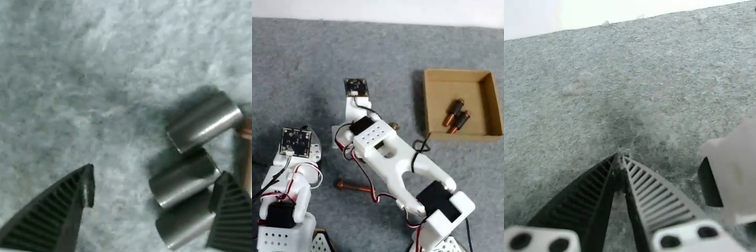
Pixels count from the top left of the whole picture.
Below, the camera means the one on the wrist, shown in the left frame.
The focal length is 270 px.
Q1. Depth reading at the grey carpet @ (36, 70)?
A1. Roughly 15.6 cm.

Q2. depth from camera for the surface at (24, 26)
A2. 15.4 cm from the camera.

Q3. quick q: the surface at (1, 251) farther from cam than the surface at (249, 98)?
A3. no

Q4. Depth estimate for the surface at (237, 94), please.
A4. Around 13.9 cm.

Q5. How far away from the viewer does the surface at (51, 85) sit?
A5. 15.5 cm, roughly.

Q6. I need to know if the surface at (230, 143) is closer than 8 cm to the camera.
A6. no

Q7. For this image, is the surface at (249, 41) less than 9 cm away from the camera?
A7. no

